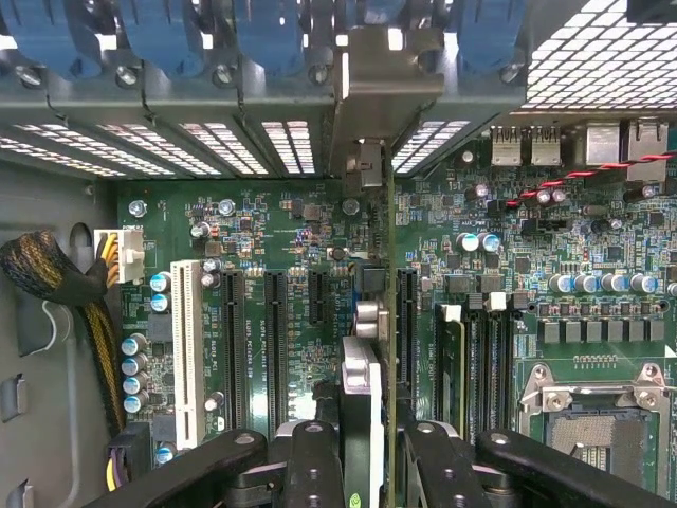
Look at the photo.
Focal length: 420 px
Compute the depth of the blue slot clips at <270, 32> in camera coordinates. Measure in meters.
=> 0.076 meters
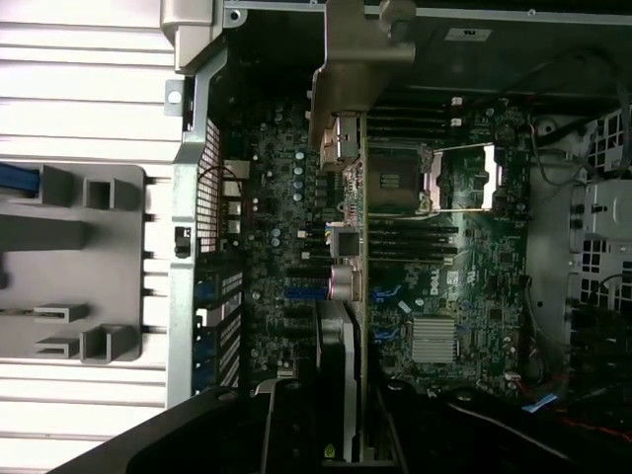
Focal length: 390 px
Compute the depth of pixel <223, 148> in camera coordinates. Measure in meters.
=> 0.368 meters
